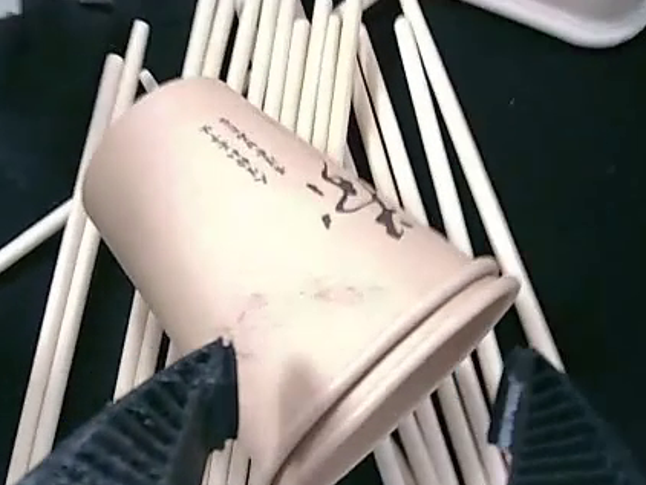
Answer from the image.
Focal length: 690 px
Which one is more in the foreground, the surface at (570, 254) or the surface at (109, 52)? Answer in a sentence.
In this photo, of the surface at (570, 254) and the surface at (109, 52), the one closer to the camera is the surface at (570, 254).

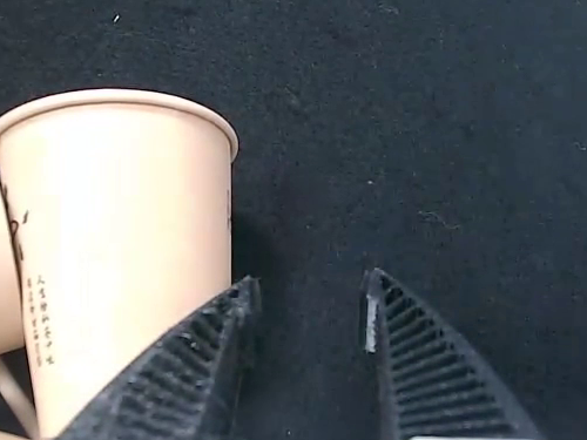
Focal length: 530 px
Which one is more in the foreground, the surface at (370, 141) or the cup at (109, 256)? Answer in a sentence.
In this photo, of the surface at (370, 141) and the cup at (109, 256), the one closer to the camera is the cup at (109, 256).

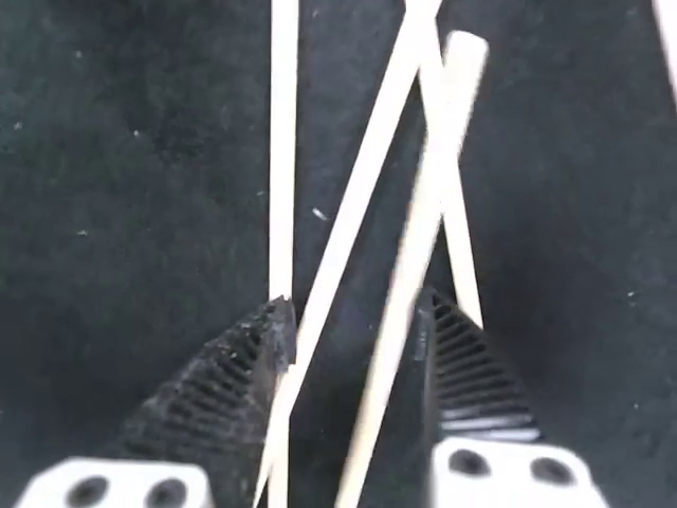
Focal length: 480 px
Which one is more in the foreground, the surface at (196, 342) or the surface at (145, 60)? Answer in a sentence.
In this photo, of the surface at (196, 342) and the surface at (145, 60), the one closer to the camera is the surface at (145, 60).

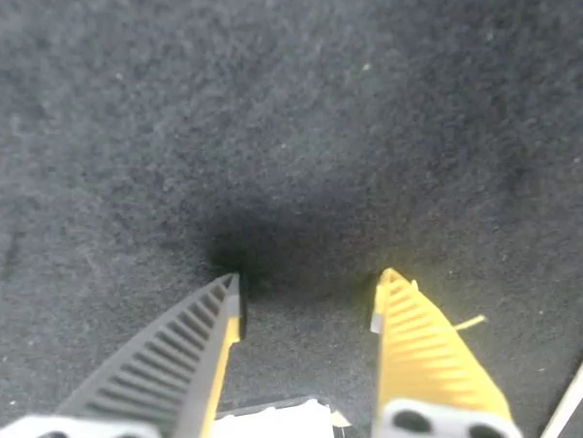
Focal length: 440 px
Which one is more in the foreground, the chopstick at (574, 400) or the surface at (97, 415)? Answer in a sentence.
In this photo, of the chopstick at (574, 400) and the surface at (97, 415), the one closer to the camera is the surface at (97, 415).

